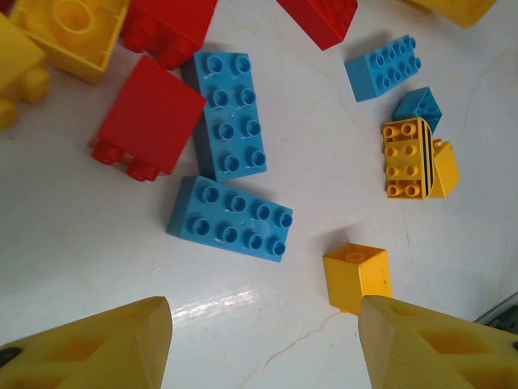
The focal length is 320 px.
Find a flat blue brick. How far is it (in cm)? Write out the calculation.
Pixel: (231, 217)
Opposite edges: (174, 202), (287, 237)
Span in pixels = √((287 - 174)² + (237 - 202)²) = 118 px
True span ≈ 6.6 cm
Distance = focal length · true span / span in pixels = 320 · 6.6 / 118 = 17.9 cm
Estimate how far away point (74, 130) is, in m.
0.139
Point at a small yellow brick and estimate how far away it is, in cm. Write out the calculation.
Pixel: (358, 277)
Opposite edges: (327, 283), (389, 274)
Span in pixels = √((389 - 327)² + (283 - 274)²) = 63 px
True span ≈ 4.3 cm
Distance = focal length · true span / span in pixels = 320 · 4.3 / 63 = 21.8 cm
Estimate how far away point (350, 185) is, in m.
0.243
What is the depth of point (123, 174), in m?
0.151
